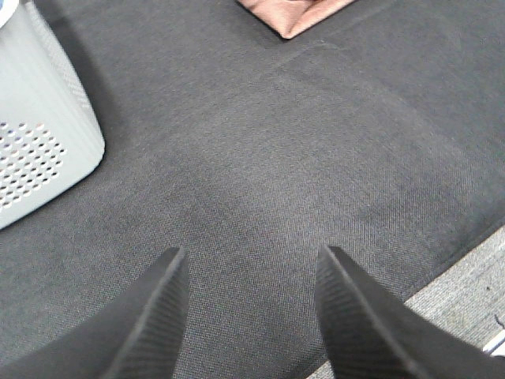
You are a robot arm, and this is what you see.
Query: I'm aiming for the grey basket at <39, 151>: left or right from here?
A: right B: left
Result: B
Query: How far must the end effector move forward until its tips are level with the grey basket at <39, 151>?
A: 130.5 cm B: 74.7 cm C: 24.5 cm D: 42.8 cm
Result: C
